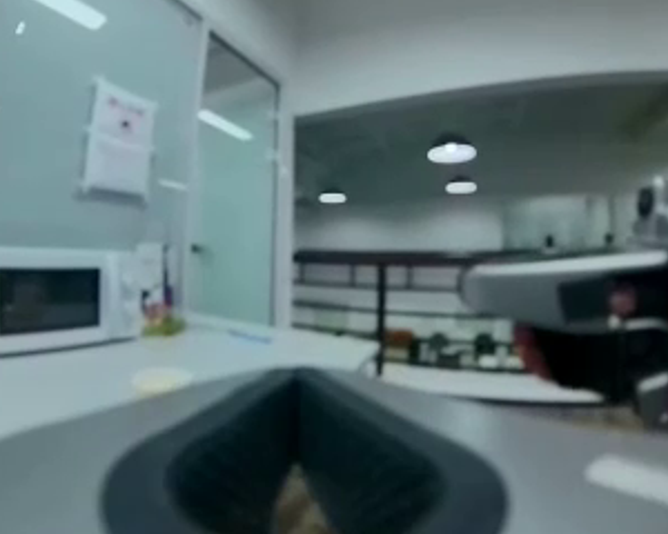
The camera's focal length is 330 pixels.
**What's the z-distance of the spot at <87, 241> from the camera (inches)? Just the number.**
43.2

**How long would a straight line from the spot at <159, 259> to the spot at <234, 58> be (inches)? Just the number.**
59.4

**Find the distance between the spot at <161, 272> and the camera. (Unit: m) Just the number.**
1.195

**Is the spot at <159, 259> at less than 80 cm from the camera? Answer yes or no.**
no

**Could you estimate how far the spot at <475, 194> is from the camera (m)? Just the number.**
6.075

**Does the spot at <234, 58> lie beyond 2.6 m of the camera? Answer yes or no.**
no

